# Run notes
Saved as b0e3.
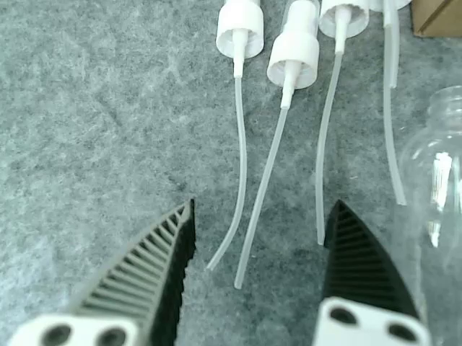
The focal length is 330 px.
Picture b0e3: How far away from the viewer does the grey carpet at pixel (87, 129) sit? 15.3 cm.
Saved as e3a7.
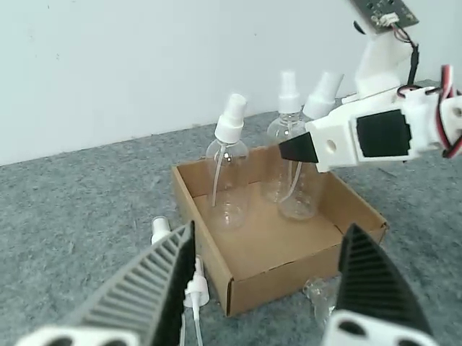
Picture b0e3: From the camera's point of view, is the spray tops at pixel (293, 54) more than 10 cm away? Yes.
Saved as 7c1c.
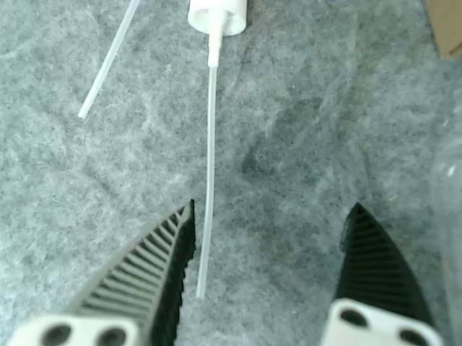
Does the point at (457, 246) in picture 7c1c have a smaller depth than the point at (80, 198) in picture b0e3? Yes.
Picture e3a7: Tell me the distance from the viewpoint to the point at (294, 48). 61.9 cm.
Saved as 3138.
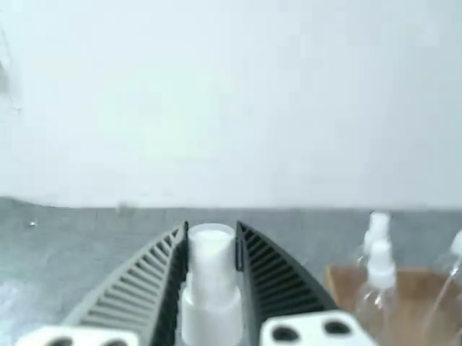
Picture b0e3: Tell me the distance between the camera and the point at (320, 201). 14.0 cm.
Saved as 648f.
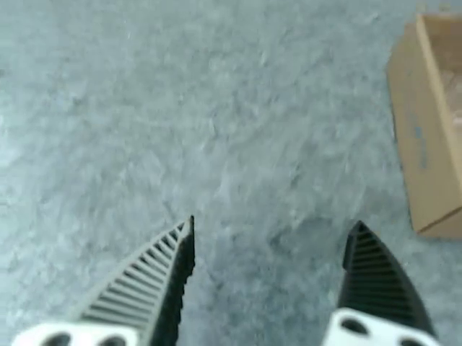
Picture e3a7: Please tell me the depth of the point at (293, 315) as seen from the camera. 31.4 cm.
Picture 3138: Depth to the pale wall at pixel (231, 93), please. 50.0 cm.
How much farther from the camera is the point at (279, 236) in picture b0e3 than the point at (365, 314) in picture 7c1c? 6.8 cm.
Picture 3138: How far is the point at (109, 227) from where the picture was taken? 50.1 cm.
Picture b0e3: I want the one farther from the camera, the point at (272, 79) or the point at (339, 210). The point at (272, 79).
